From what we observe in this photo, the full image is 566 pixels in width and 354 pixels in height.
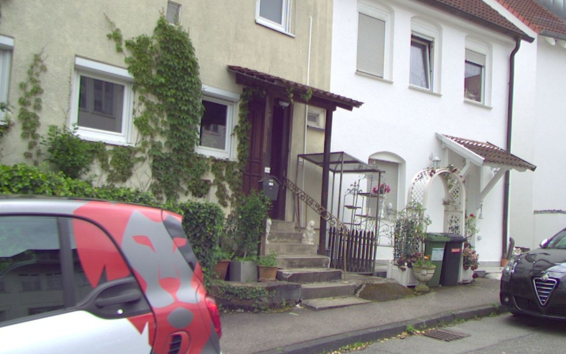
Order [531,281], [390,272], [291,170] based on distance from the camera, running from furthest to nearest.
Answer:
[291,170] > [390,272] > [531,281]

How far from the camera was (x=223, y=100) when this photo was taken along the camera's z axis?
8.35m

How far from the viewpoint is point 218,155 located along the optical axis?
26.4ft

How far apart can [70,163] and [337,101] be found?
175 inches

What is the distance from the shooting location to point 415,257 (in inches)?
326

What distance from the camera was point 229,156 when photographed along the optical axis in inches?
322

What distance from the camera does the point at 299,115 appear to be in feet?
30.4

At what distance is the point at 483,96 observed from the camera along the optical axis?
12500mm

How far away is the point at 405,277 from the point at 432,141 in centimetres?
412

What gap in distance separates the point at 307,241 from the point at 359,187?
2359mm

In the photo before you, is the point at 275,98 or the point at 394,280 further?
the point at 275,98

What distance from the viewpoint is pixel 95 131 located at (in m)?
6.94

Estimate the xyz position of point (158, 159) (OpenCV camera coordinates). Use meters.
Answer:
(-1.90, -0.25, 7.35)

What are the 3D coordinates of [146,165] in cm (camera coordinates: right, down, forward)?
(-205, -17, 726)

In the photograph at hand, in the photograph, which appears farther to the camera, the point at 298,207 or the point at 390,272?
the point at 298,207

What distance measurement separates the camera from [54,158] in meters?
6.23

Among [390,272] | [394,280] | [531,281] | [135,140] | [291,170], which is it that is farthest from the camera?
[291,170]

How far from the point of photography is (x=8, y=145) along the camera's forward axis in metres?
6.10

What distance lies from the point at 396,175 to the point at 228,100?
448 cm

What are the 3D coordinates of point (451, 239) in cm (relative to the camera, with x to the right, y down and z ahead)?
(299, 107, 865)

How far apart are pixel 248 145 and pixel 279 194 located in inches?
42.0

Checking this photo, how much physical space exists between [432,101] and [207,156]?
19.4ft

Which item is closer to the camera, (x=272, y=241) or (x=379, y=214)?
(x=272, y=241)
